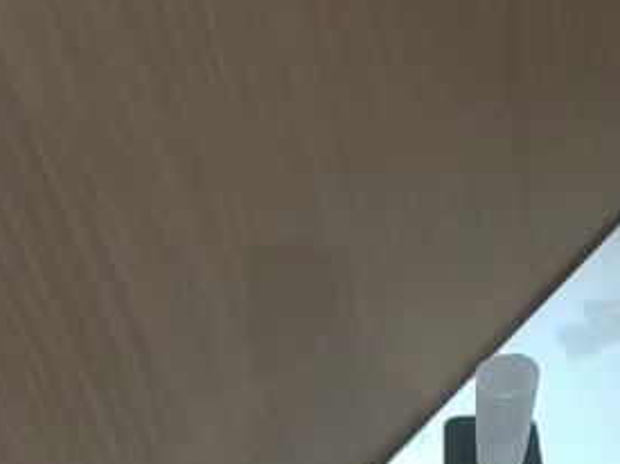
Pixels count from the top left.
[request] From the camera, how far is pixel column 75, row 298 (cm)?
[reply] 35.3 cm
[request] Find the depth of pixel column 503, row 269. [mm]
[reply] 581 mm
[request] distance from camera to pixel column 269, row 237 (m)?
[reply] 0.418 m
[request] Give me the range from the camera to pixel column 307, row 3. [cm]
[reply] 39.8 cm
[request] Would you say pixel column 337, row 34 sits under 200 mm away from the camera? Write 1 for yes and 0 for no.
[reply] 0
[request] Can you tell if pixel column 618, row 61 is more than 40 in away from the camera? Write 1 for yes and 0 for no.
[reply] 0
